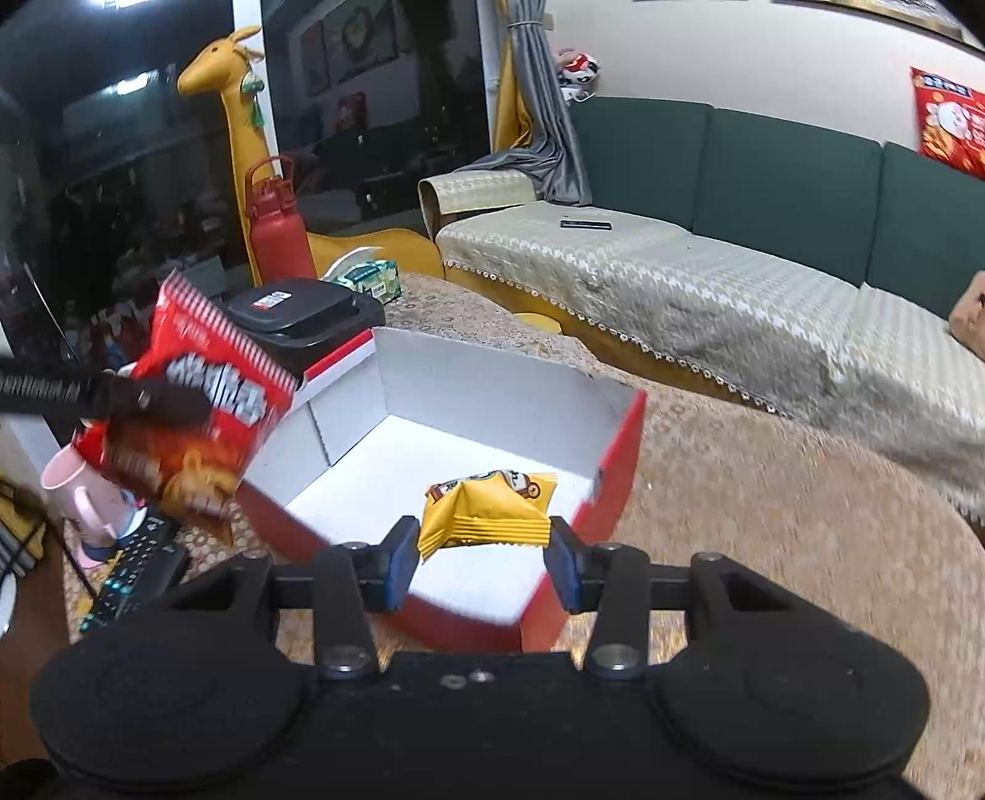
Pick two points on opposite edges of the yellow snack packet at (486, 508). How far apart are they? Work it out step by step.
Real size ≈ 2.2 cm
Edge pixels: (483, 475), (491, 544)
Size in the image = sqrt((491 - 483)^2 + (544 - 475)^2) = 69 px
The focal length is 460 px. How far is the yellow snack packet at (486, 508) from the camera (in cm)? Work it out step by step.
Distance = focal length * real size / size in the image = 460 * 2.2 / 69 = 14.7 cm
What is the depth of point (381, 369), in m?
0.474
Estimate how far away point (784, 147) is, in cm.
101.8
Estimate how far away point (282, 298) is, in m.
0.563
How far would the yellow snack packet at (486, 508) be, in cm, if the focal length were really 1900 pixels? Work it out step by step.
Distance = focal length * real size / size in the image = 1900 * 2.2 / 69 = 60.6 cm
